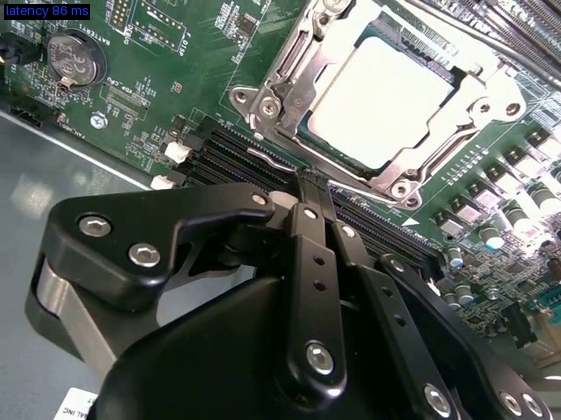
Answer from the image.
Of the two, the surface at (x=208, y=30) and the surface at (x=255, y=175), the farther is the surface at (x=255, y=175).
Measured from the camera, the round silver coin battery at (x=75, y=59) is 0.140 metres away.
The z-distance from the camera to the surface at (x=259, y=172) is 0.164 metres.
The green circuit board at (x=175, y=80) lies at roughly 0.146 metres from the camera.
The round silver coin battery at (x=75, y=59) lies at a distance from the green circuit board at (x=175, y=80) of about 0.040 metres.
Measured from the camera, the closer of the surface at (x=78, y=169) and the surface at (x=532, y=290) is the surface at (x=78, y=169).
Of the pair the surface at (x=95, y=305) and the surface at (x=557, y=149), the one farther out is the surface at (x=557, y=149).
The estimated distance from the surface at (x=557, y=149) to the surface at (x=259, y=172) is 0.124 metres.
